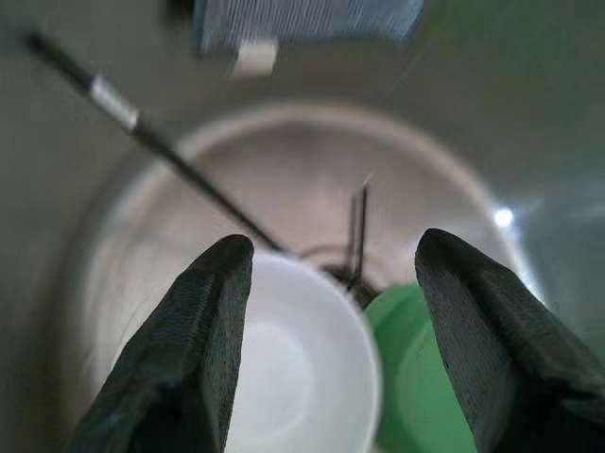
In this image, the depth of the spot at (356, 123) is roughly 0.332 metres.
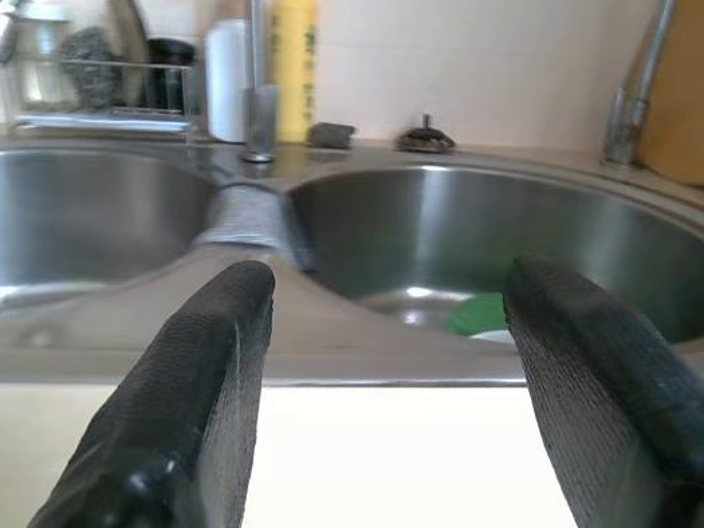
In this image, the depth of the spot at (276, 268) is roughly 0.355 metres.
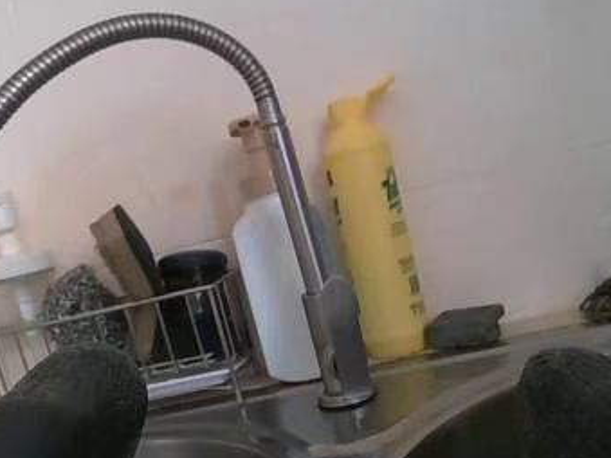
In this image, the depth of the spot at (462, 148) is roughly 0.553 metres.
